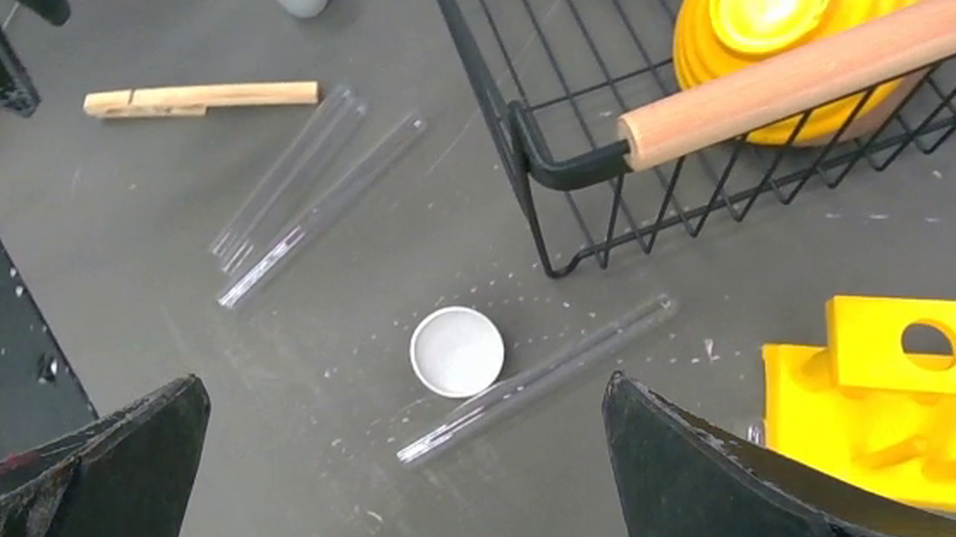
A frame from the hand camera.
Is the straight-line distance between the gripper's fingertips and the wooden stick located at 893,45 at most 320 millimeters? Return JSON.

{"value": true}

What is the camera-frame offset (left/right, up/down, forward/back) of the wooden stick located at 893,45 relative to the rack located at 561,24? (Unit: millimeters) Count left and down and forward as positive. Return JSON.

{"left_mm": -46, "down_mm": 111, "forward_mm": -252}

